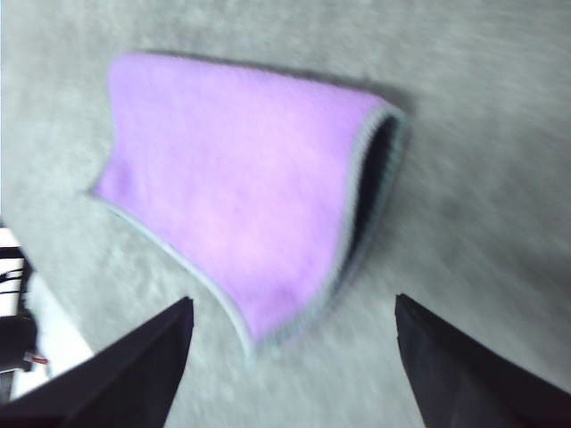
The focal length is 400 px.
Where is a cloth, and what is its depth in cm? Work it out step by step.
Location: (233, 205)
Edge pixels: (216, 295), (263, 70)
Apparent span = sqrt((263 - 216)**2 + (295 - 70)**2) = 230 px
Real span ~ 11.9 cm
Depth = focal length * real span / apparent span = 400 * 11.9 / 230 = 20.7 cm
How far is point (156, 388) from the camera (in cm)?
9.7
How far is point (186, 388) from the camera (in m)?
0.254
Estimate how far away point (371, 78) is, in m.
0.171
